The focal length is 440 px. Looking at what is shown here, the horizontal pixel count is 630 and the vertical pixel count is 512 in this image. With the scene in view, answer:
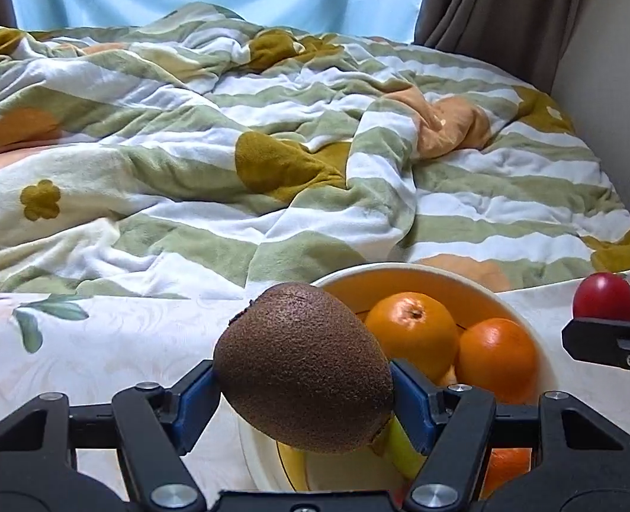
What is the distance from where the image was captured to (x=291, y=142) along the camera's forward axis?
734 millimetres

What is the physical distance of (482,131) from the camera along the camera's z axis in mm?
809

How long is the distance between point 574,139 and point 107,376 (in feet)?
3.28

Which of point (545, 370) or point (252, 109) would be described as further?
point (252, 109)

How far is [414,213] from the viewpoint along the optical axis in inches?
25.03

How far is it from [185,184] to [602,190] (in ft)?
2.53

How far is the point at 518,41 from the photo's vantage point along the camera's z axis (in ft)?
3.79

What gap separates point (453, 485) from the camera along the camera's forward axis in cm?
6.3

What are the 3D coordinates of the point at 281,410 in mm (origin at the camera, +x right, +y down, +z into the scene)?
(-9, 43, 119)

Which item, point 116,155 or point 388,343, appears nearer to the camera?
point 388,343

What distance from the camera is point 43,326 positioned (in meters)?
0.26

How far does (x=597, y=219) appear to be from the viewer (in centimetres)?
69.7

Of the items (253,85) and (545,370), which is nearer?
(545,370)

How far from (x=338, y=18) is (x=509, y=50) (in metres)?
0.55

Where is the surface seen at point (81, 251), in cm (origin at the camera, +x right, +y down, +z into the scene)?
(-31.1, -0.7, 53.2)

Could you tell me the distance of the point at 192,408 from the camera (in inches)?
4.30

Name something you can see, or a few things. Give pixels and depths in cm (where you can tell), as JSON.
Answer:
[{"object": "flowered tablecloth", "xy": [110, 347], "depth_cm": 26.1}, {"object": "rumpled striped blanket", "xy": [187, 139], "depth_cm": 64.5}, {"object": "white bowl", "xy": [430, 273], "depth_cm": 28.6}, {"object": "red fruit", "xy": [604, 296]}, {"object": "large brown kiwi", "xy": [302, 367], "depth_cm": 11.8}]

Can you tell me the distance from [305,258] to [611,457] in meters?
0.43
